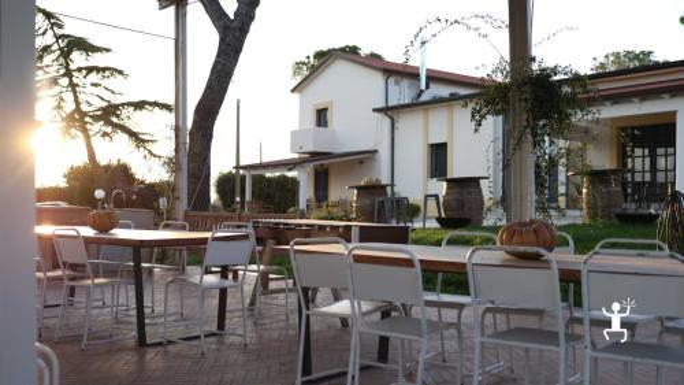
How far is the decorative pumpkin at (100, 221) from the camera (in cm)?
579.7
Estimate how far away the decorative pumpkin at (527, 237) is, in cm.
347.5
